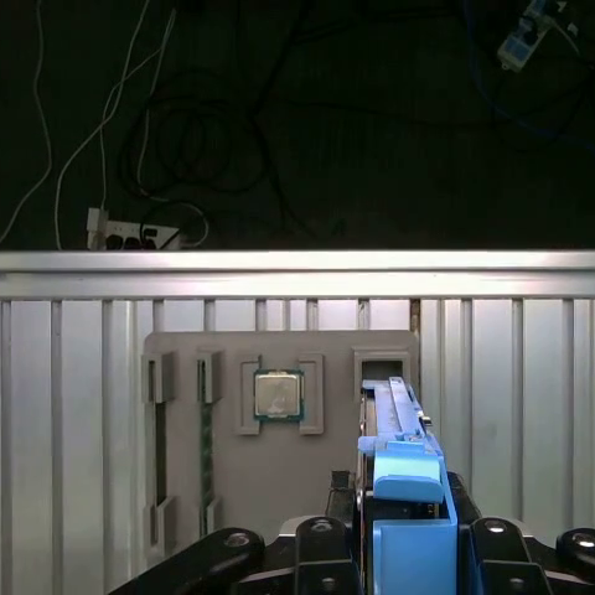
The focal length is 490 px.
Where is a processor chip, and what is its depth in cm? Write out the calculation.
Pixel: (278, 387)
Edges: (278, 371), (278, 419)
Apparent size = 419 − 371 = 48 px
Physical size ≈ 3.6 cm
Distance from the camera = focal length × physical size ÷ apparent size = 490 × 3.6 ÷ 48 = 36.8 cm
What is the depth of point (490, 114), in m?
1.212
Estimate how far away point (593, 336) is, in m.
0.383
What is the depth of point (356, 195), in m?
1.210
